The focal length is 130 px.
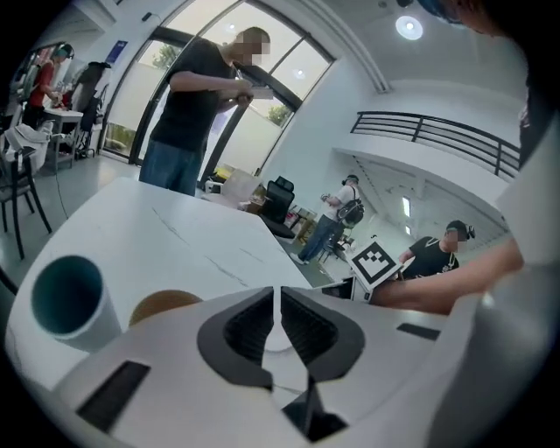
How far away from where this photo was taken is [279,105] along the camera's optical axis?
7.424 ft

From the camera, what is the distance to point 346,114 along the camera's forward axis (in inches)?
98.60

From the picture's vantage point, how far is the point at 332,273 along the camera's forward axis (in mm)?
3001

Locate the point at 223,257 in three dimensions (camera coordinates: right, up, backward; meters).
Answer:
(-0.152, -0.097, -0.343)

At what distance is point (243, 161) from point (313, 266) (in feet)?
8.957

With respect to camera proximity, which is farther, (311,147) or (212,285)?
(311,147)

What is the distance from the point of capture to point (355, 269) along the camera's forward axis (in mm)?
189

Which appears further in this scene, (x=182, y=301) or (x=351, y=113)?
(x=351, y=113)

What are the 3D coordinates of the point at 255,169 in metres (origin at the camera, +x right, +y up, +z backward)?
(-0.512, 1.204, -2.824)

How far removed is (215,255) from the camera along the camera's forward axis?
33.3 centimetres

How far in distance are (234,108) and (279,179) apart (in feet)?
5.697

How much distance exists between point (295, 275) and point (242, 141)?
9.263ft

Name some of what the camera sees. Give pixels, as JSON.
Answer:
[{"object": "teal bowl", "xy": [66, 292]}]

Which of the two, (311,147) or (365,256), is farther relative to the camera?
(311,147)

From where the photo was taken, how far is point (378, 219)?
5.096 m

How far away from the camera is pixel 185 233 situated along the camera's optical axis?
0.332 m

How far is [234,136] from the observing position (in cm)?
231.3

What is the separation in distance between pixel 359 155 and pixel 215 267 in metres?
3.374
